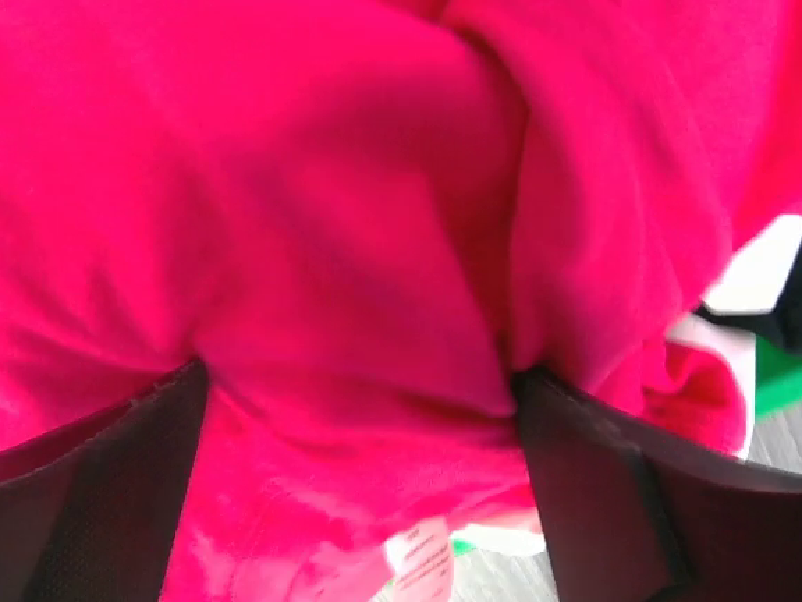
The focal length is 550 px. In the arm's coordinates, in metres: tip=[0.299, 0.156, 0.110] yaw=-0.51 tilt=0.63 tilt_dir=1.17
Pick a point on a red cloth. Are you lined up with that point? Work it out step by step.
Red cloth: pixel (269, 174)
Spot straight below the gripper: (365, 376)
Error right in the picture: about -0.018 m
Error up in the picture: about 0.054 m
Picture right, in the arm's axes = (cos(yaw), sin(yaw)) = (cos(-0.51), sin(-0.51)) = (0.873, -0.488)
Picture up, in the arm's axes = (-sin(yaw), cos(yaw)) = (0.488, 0.873)
Move = error right * picture right + error up * picture up = -0.018 * (0.873, -0.488) + 0.054 * (0.488, 0.873) = (0.011, 0.056) m
Goal = tip + move = (0.299, 0.156) + (0.011, 0.056) = (0.310, 0.212) m
Length of the move = sqrt(0.011^2 + 0.056^2) = 0.057 m
Lined up (within 0.02 m)? 0.057 >= 0.02, so no
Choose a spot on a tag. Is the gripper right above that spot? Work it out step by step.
Tag: pixel (421, 553)
Spot straight below the gripper: (365, 376)
Error right in the picture: about 0.017 m
Error up in the picture: about -0.059 m
Picture right, in the arm's axes = (cos(yaw), sin(yaw)) = (cos(-0.51), sin(-0.51)) = (0.873, -0.488)
Picture up, in the arm's axes = (-sin(yaw), cos(yaw)) = (0.488, 0.873)
Move = error right * picture right + error up * picture up = 0.017 * (0.873, -0.488) + (-0.059) * (0.488, 0.873) = (-0.014, -0.060) m
Goal = tip + move = (0.299, 0.156) + (-0.014, -0.060) = (0.285, 0.096) m
Length of the move = sqrt((-0.014)^2 + (-0.060)^2) = 0.062 m
Lined up (within 0.02 m)? 0.062 >= 0.02, so no
